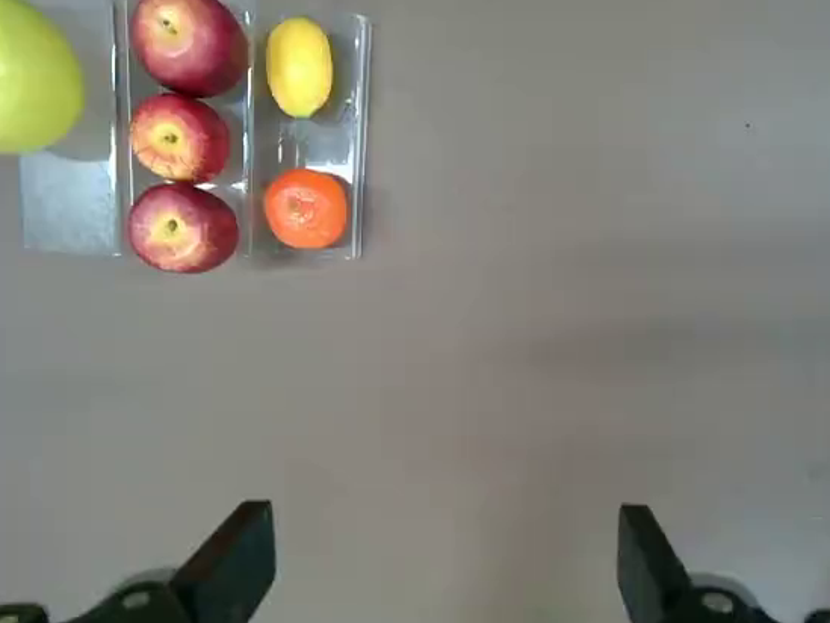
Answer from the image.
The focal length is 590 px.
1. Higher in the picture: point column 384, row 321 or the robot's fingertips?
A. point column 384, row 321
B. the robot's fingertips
A
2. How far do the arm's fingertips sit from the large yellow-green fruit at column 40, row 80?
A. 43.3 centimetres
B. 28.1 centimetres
A
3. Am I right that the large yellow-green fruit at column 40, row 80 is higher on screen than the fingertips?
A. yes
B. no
A
